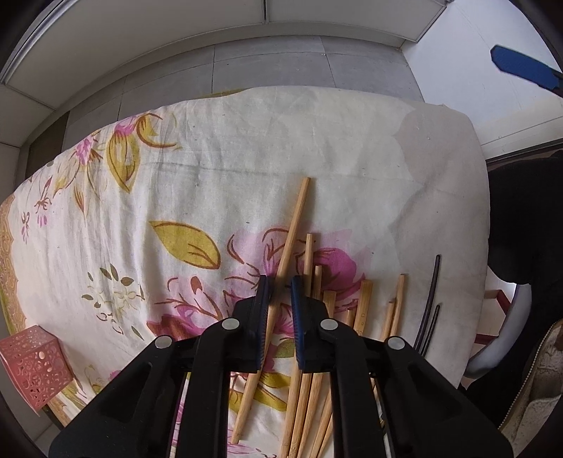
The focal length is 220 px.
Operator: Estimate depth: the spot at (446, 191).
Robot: around 123 millimeters
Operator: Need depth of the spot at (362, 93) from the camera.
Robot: around 122 millimeters
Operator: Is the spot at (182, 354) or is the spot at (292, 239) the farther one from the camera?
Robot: the spot at (292, 239)
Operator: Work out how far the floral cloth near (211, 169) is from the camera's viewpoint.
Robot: around 122 millimeters
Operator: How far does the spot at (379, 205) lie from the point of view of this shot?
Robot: around 124 millimeters
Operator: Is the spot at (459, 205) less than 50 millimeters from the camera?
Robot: nope
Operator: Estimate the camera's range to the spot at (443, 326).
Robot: around 129 millimeters
